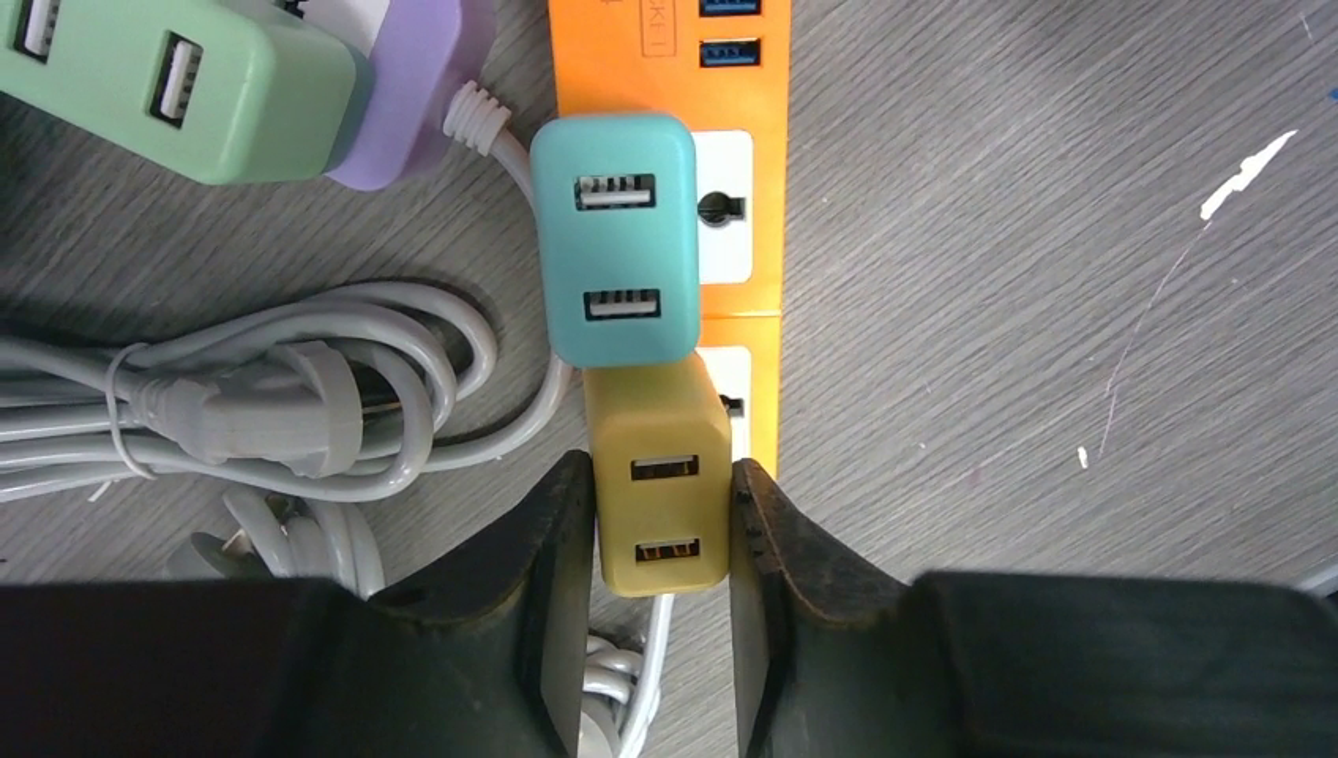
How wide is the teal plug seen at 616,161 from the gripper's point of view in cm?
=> 2.4
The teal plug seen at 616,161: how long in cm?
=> 3.9
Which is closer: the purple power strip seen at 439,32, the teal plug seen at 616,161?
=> teal plug
